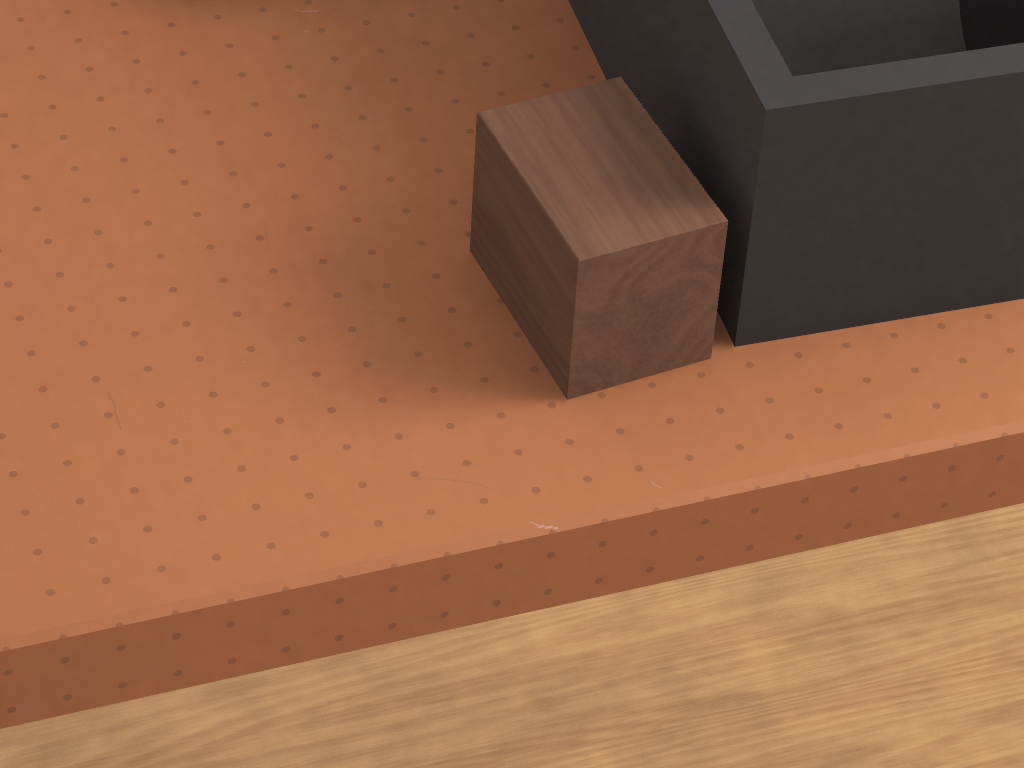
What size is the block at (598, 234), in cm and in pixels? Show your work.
True span: about 7.2 cm
Opposite edges: (557, 93), (640, 378)
Apparent span = sqrt((640 - 557)^2 + (378 - 93)^2) = 297 px
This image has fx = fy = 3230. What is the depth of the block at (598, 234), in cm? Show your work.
Distance = focal length * true span / apparent span = 3230 * 7.2 / 297 = 78.3 cm
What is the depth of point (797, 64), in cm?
86.9
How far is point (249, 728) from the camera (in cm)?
189.8
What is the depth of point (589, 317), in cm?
76.0
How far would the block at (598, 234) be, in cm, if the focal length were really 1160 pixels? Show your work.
Distance = focal length * true span / apparent span = 1160 * 7.2 / 297 = 28.1 cm
